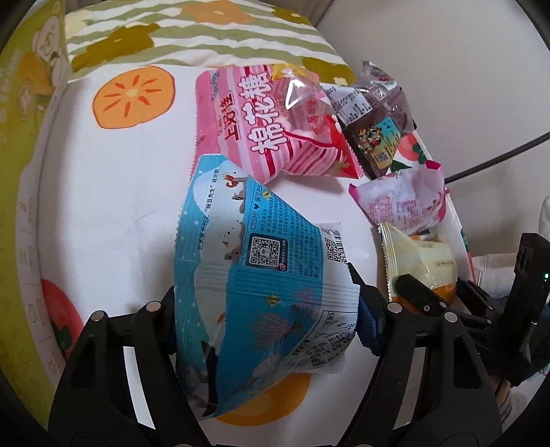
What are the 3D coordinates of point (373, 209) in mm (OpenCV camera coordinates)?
(88, -2, 176)

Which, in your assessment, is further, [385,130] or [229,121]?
[385,130]

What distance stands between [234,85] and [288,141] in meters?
0.057

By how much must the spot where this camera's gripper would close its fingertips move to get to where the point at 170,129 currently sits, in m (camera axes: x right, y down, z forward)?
(-0.077, -0.096, 0.005)

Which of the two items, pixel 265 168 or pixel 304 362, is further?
pixel 265 168

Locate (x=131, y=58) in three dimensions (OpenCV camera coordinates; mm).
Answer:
(-350, -375, 323)

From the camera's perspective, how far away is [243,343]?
0.200 ft

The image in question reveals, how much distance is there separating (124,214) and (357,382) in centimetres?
22.0

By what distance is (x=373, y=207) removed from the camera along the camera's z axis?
175 mm

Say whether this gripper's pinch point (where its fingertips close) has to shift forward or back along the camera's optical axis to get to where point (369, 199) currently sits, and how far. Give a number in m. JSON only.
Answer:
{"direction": "forward", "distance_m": 0.046}

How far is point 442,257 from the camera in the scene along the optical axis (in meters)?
0.143

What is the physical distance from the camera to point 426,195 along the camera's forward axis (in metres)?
0.150

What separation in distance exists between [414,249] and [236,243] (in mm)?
151

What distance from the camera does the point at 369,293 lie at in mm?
86

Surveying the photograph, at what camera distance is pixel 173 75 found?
153mm

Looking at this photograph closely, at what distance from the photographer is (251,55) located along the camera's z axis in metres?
0.478

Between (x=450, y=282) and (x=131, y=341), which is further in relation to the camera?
(x=450, y=282)

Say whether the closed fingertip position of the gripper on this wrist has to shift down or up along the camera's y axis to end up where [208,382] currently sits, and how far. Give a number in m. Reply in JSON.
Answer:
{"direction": "down", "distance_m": 0.026}

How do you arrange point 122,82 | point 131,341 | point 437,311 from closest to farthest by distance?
point 131,341 → point 437,311 → point 122,82

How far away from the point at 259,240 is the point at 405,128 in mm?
196

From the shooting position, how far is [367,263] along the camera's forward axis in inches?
6.65

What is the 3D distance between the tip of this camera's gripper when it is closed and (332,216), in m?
0.068

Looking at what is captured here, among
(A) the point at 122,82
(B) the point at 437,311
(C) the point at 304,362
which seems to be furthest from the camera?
(A) the point at 122,82

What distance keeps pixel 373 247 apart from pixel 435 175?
0.086 meters

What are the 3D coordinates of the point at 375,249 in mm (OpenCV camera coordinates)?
(92, 35, 177)

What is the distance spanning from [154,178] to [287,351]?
0.405 feet

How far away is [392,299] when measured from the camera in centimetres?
14.0
